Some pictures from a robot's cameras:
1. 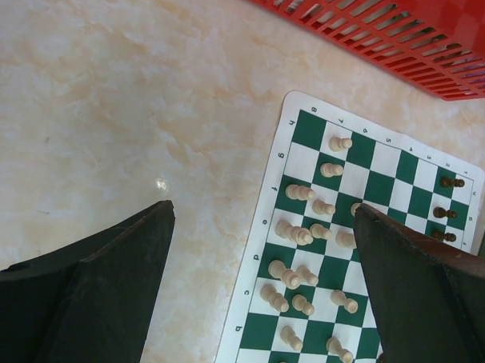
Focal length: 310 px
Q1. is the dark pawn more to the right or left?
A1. right

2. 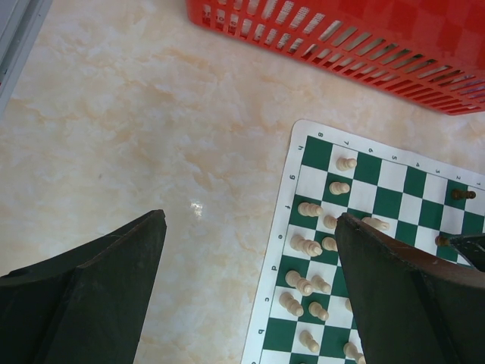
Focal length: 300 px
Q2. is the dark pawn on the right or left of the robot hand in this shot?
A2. right

